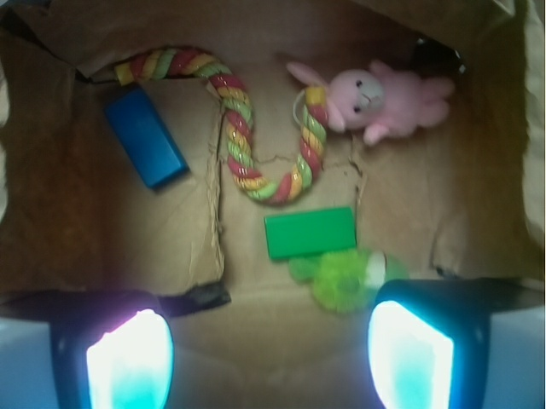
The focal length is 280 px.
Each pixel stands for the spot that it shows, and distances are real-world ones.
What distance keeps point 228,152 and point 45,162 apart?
119 mm

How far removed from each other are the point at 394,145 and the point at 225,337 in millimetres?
190

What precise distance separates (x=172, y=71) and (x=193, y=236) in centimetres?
12.0

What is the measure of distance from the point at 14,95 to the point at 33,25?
39 mm

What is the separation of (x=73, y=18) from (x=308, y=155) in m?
0.161

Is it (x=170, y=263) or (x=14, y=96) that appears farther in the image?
(x=170, y=263)

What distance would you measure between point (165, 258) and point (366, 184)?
158 mm

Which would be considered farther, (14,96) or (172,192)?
(172,192)

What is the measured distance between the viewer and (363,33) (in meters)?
0.197

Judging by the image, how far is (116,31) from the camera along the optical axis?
0.168 meters

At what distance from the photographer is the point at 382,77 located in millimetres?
179

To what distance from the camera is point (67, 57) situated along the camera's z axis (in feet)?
0.552

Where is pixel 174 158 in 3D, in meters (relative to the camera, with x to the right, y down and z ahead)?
(-0.059, -0.034, 0.194)

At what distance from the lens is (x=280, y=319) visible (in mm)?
200

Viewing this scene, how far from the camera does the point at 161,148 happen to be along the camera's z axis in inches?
7.63

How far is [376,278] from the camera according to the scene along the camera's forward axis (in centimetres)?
17.5

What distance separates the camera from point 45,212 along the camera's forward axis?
16.7cm

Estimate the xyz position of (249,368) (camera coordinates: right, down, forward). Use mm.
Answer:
(-7, 115, 197)

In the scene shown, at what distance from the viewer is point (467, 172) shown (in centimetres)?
19.1

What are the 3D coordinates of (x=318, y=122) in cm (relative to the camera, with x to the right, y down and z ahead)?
(3.9, -5.7, 18.6)
